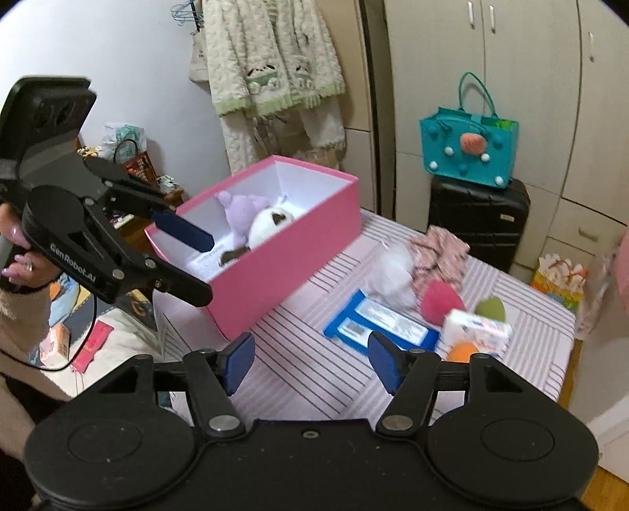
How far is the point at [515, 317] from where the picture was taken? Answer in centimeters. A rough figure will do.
33 centimeters
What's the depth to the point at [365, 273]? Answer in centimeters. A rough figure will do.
43 centimeters
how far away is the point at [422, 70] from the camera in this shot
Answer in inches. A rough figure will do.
32 inches
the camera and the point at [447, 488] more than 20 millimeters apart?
yes
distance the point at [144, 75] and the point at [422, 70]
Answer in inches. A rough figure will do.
51 inches
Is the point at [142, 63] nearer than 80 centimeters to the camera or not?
no
